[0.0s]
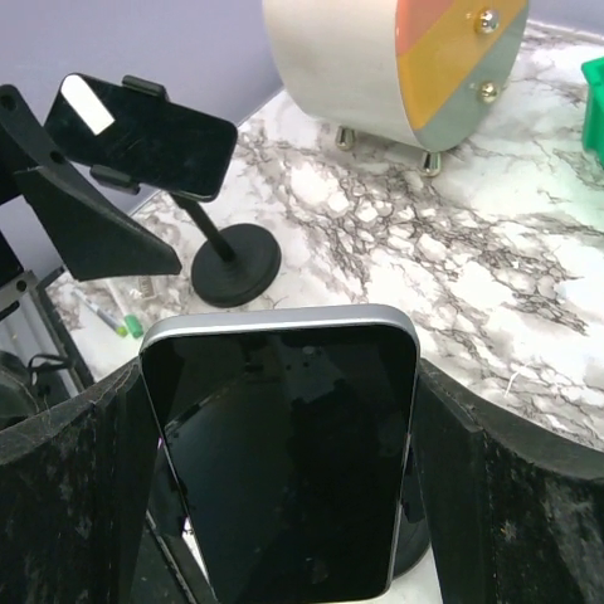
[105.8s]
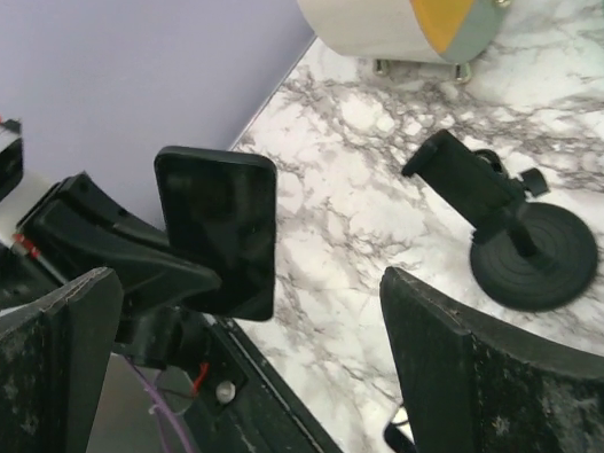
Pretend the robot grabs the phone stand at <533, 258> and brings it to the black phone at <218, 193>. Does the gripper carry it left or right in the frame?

Left

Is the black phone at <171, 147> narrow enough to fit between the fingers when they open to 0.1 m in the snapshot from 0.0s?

Yes

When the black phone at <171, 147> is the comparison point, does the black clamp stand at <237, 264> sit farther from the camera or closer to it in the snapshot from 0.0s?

Farther

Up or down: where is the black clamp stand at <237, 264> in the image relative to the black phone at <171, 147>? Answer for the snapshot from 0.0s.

Down

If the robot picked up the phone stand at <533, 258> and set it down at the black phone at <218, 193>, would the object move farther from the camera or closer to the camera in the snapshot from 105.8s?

Closer

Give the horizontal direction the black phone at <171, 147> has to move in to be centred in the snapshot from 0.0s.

Right

